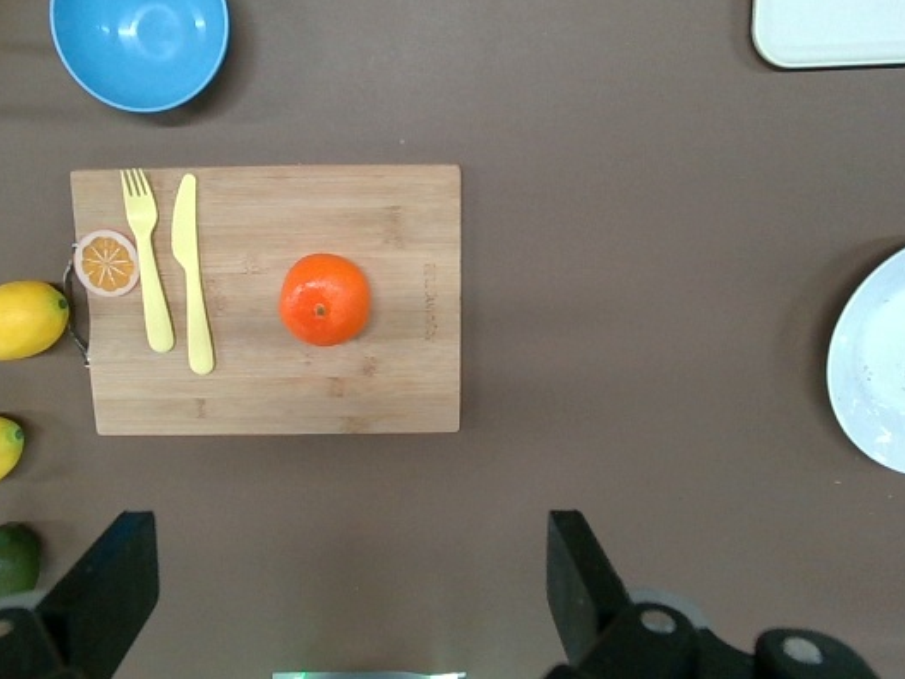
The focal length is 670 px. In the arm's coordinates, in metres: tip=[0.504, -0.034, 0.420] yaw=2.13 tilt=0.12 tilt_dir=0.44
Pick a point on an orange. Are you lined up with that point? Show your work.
Orange: pixel (324, 294)
Where the gripper would land: (391, 246)
Error right in the image ≈ -0.050 m
Error up in the image ≈ -0.028 m
Image right, in the arm's axes = (cos(yaw), sin(yaw)) = (cos(2.13), sin(2.13)) = (-0.531, 0.848)
Image up, in the arm's axes = (-sin(yaw), cos(yaw)) = (-0.848, -0.531)
Move = error right * image right + error up * image up = -0.050 * (-0.531, 0.848) + (-0.028) * (-0.848, -0.531) = (0.050, -0.028) m
Goal = tip + move = (0.504, -0.034) + (0.050, -0.028) = (0.554, -0.062) m
Distance to move = sqrt(0.050^2 + (-0.028)^2) = 0.057 m
Lined up (within 0.02 m)? 0.057 >= 0.02, so no
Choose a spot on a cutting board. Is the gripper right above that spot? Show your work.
Cutting board: pixel (388, 216)
Where the gripper would land: (391, 246)
Error right in the image ≈ -0.002 m
Error up in the image ≈ 0.025 m
Image right, in the arm's axes = (cos(yaw), sin(yaw)) = (cos(2.13), sin(2.13)) = (-0.531, 0.848)
Image up, in the arm's axes = (-sin(yaw), cos(yaw)) = (-0.848, -0.531)
Move = error right * image right + error up * image up = -0.002 * (-0.531, 0.848) + 0.025 * (-0.848, -0.531) = (-0.020, -0.015) m
Goal = tip + move = (0.504, -0.034) + (-0.020, -0.015) = (0.484, -0.049) m
Distance to move = sqrt((-0.020)^2 + (-0.015)^2) = 0.025 m
Lined up (within 0.02 m)? 0.025 >= 0.02, so no
